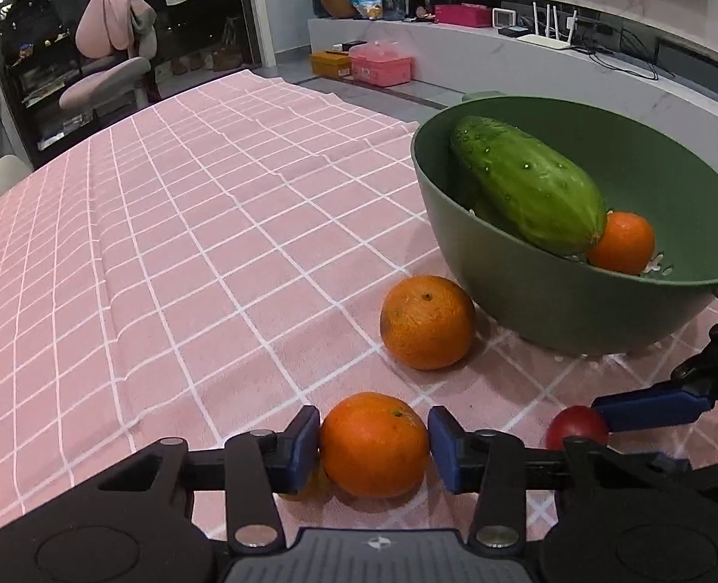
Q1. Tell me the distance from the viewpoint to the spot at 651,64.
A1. 1117 mm.

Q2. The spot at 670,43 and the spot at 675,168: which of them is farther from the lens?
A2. The spot at 670,43.

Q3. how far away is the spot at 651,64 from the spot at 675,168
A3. 1540 mm.

